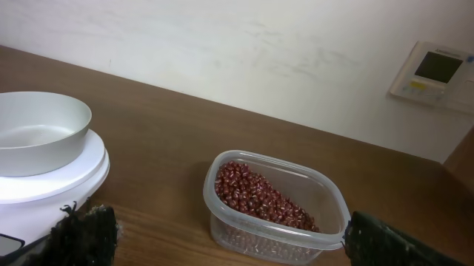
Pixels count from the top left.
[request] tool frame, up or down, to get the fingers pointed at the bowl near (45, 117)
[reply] down
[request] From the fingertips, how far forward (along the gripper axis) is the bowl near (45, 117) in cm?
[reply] ~21.3 centimetres
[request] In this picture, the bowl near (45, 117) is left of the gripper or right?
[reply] left
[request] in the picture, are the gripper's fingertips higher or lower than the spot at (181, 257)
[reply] higher
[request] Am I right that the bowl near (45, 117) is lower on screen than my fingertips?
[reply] no
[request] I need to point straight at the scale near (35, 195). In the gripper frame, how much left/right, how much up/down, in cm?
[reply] 19.7 centimetres left; 8.3 centimetres down
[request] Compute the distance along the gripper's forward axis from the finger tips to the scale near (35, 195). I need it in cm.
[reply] ~11.4 centimetres
